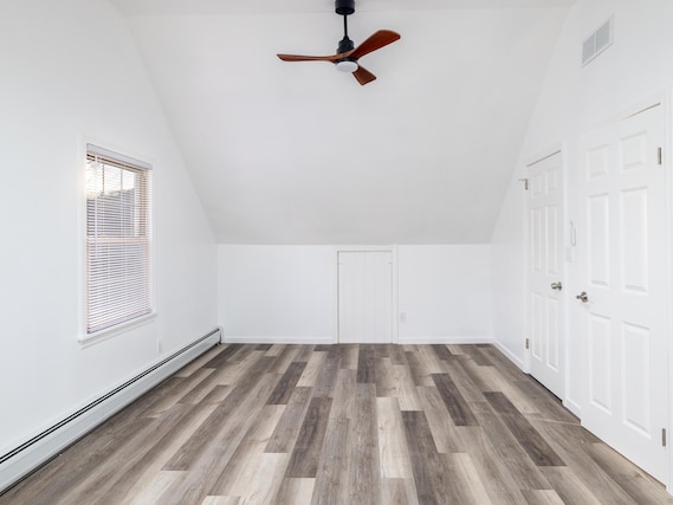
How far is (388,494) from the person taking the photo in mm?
2014

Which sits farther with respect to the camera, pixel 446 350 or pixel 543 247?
pixel 446 350

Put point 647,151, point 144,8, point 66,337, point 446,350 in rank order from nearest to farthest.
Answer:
point 647,151 < point 66,337 < point 144,8 < point 446,350

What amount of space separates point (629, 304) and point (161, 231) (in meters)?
3.81

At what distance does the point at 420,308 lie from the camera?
4991 mm

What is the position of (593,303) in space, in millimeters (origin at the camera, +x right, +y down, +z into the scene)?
(1806, 357, 2613)

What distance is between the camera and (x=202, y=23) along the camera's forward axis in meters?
3.19

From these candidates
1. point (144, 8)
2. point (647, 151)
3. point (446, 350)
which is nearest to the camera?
point (647, 151)

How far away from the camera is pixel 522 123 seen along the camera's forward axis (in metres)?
3.66

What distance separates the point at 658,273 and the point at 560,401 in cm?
152

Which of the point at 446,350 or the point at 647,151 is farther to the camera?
the point at 446,350

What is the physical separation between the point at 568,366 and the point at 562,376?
16 cm

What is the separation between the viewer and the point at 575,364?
286 cm

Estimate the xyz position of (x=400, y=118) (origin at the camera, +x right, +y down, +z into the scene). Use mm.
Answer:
(627, -1301, 3694)

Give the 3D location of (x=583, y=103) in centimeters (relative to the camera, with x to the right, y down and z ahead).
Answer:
(182, -110, 274)

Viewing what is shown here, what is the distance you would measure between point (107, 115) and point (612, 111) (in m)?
3.58

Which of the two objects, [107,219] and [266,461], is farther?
[107,219]

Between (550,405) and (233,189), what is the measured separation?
381cm

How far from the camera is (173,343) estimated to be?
157 inches

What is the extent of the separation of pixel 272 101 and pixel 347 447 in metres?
3.01

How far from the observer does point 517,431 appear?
2642 millimetres

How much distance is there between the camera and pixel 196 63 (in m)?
3.43

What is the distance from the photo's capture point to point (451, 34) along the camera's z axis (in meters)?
3.10
